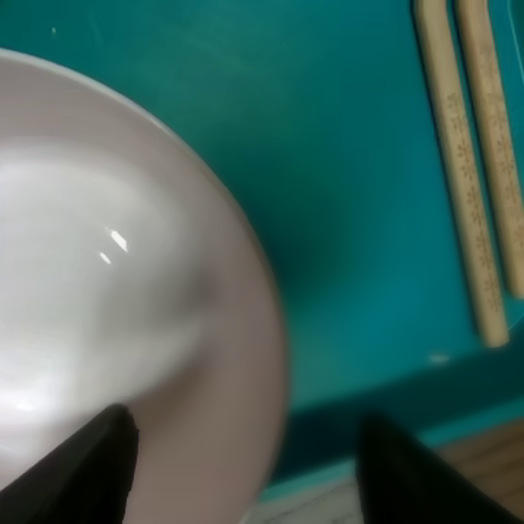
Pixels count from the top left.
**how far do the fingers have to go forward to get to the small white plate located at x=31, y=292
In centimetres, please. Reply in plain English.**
Around 4.2 cm to go.

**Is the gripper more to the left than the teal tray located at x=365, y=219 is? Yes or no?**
Yes

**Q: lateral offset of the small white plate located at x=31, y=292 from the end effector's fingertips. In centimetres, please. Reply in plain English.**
Around 5.9 cm to the left.

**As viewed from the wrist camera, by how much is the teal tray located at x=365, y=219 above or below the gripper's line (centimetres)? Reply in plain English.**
About 2.4 cm up.

